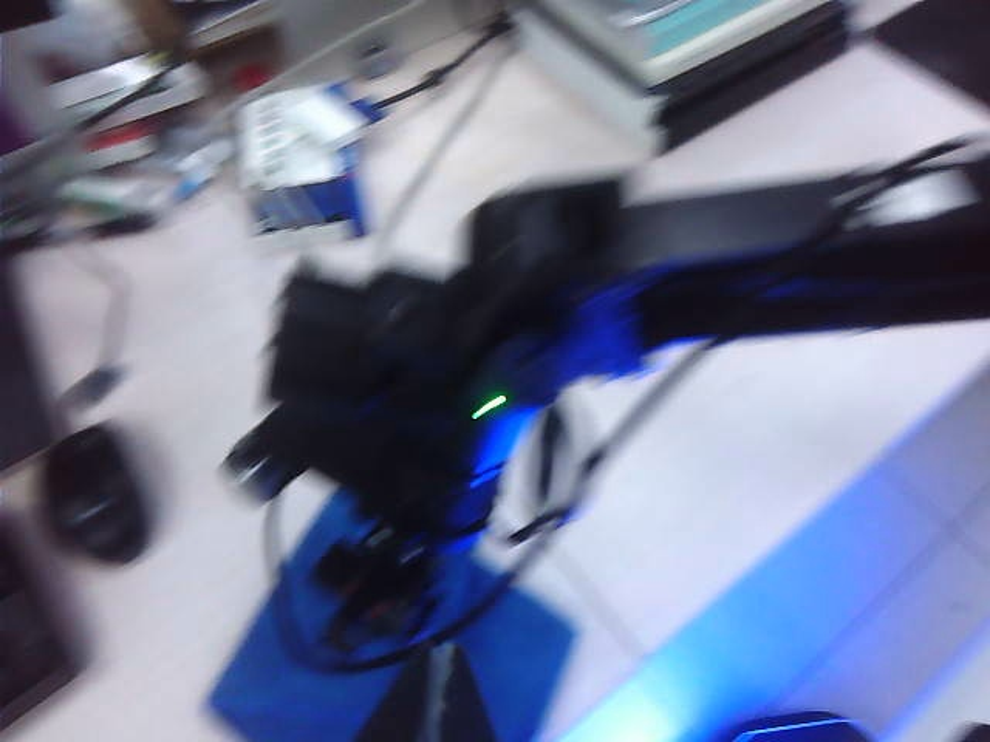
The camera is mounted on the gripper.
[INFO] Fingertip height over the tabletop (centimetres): 37
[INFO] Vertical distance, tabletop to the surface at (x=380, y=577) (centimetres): 15
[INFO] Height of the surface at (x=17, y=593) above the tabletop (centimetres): 3
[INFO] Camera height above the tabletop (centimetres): 47
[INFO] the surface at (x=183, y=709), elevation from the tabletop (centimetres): 0
